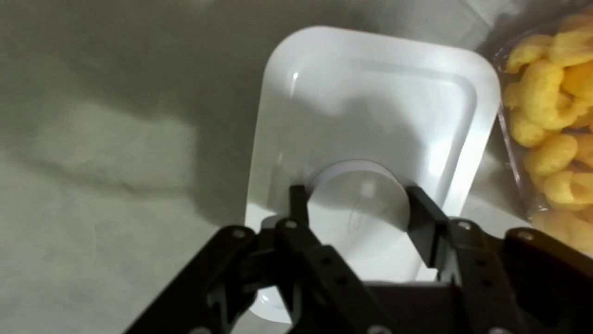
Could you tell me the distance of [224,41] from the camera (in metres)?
0.201

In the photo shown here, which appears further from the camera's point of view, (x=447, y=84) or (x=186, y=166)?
(x=186, y=166)

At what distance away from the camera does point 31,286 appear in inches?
11.01

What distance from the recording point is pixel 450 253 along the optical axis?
0.109 metres

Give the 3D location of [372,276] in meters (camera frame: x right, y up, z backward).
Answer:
(0.040, -0.058, -0.182)

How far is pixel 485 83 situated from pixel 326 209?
3.42 inches

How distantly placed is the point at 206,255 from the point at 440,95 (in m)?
0.114

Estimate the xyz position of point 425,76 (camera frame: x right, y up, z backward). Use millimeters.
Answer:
(53, 39, -143)

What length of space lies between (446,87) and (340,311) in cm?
11.0

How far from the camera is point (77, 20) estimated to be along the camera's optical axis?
0.645ft

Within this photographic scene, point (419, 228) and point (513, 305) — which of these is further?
point (419, 228)

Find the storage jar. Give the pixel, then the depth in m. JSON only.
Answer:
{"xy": [530, 189], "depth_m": 0.230}

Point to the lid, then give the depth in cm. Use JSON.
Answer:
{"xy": [356, 121], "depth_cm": 15.1}

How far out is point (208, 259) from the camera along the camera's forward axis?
0.337 ft

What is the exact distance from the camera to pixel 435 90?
14.5cm

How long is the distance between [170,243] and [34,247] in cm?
10.5

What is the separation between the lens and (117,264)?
0.888 ft

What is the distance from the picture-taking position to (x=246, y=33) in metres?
0.200

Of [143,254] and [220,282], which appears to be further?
[143,254]
